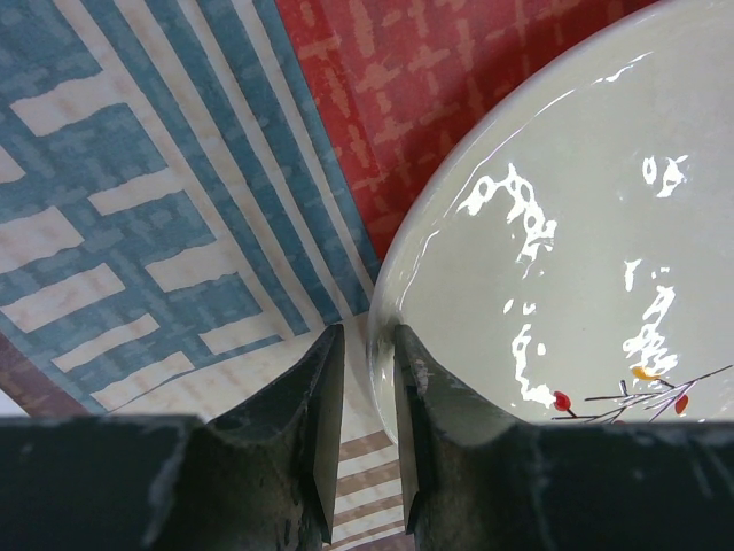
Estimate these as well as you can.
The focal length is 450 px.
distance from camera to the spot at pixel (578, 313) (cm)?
about 15.5 centimeters
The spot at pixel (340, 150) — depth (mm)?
about 120 millimeters
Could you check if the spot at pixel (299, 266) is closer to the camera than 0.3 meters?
yes
